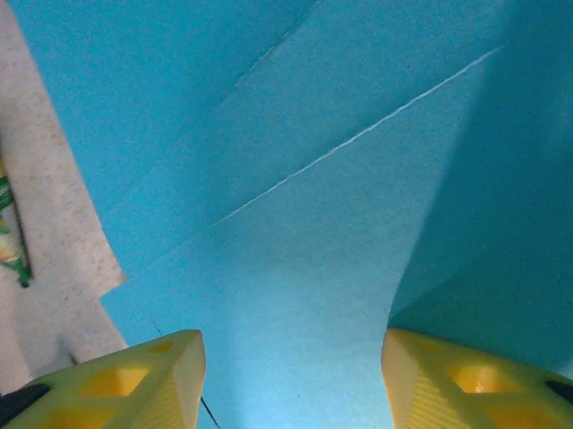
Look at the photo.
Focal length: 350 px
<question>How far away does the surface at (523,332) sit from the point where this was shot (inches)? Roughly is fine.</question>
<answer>~3 inches.</answer>
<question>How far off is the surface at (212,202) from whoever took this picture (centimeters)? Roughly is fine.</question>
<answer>~14 centimeters.</answer>
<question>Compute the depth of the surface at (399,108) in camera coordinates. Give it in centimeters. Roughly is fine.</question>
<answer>~9 centimeters.</answer>
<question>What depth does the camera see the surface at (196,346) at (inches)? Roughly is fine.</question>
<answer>~3 inches.</answer>
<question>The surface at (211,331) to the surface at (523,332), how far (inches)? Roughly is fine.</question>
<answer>~5 inches.</answer>
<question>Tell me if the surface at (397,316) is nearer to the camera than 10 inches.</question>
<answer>Yes.</answer>
